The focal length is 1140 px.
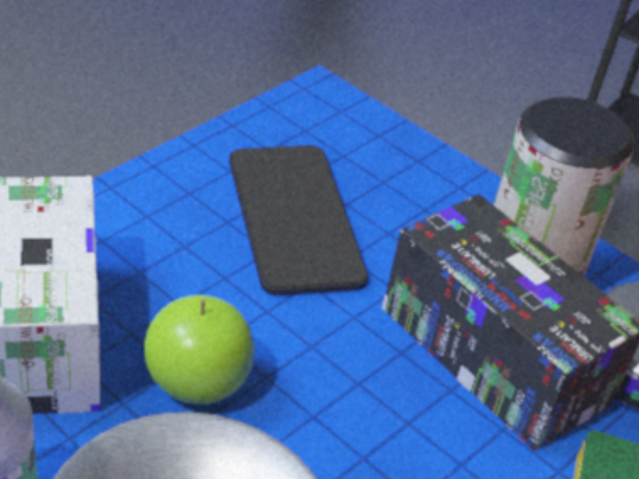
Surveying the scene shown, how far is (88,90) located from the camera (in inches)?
95.04

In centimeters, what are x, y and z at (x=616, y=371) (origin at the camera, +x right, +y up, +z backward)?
(16.5, -7.4, -65.1)

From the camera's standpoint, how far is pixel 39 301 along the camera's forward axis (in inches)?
23.14

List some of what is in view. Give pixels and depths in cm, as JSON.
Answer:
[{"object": "box", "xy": [510, 319], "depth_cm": 62.8}]

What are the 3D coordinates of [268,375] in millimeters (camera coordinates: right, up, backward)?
(-30, -80, -666)

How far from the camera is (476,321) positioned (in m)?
0.648

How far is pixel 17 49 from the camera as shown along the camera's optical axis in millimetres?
2497

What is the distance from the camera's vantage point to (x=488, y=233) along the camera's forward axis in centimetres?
67.9

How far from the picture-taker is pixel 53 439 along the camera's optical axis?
612 millimetres

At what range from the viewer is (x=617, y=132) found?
0.675 m

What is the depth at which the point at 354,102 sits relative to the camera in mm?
883
